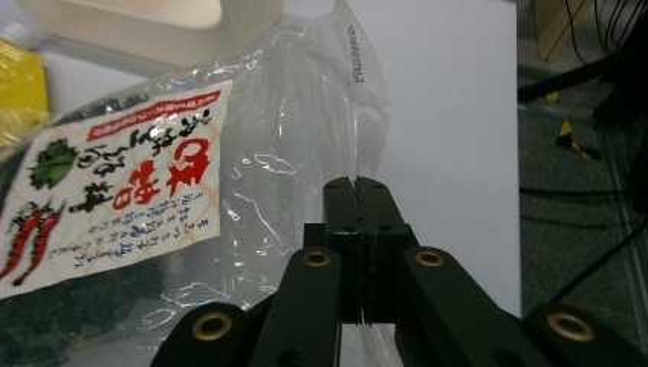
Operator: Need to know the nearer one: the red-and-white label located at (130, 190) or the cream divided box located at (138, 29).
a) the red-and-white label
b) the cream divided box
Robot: a
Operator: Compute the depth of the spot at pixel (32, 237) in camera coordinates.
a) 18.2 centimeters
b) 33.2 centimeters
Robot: a
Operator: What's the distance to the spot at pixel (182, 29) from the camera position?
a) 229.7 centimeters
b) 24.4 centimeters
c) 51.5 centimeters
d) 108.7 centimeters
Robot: b
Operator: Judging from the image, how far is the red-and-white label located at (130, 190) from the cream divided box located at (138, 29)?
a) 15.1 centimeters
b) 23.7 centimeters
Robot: a
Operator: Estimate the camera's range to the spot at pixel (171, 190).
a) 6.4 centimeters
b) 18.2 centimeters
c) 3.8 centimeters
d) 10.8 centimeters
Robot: b
